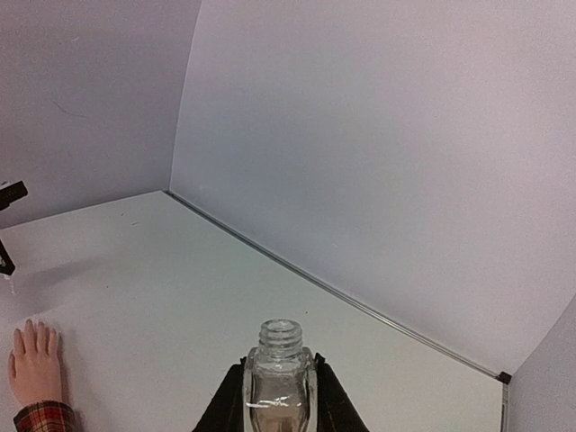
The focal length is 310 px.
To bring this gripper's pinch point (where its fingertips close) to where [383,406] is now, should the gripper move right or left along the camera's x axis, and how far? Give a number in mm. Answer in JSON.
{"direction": "right", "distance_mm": 164}

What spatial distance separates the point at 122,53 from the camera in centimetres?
68.3

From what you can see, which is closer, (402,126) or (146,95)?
(402,126)

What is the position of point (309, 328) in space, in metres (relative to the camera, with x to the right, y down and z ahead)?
(0.052, 0.214, 0.564)

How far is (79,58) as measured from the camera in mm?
592

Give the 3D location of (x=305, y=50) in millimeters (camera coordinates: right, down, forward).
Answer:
(55, -382, 647)

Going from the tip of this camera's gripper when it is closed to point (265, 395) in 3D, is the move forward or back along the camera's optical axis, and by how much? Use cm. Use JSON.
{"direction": "back", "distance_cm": 2.0}

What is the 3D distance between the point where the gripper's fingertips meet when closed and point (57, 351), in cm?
44.1

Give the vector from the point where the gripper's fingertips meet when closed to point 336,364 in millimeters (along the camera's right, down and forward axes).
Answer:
(93, 207, 403)

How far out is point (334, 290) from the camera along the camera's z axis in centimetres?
71.2

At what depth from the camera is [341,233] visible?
2.292 feet

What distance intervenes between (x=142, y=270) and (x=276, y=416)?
604 mm

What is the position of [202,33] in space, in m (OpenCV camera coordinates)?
(-0.239, -0.556, 0.813)

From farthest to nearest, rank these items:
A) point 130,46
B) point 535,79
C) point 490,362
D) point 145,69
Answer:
point 145,69 > point 130,46 > point 490,362 > point 535,79

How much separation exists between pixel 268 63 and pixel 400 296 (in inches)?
25.05

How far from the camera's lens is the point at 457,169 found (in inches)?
20.61

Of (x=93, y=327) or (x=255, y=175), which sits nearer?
(x=93, y=327)

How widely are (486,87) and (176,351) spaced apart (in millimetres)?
708

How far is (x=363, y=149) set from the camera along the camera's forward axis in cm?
62.7

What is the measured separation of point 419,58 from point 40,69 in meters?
0.84

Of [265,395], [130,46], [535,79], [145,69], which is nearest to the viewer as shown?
[265,395]

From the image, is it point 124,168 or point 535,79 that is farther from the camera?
point 124,168

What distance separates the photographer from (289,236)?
0.78 metres

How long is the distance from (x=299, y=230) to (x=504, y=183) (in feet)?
1.58

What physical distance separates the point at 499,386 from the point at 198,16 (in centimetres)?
126.6

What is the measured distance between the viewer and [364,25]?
0.56 m

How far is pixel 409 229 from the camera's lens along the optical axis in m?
0.60
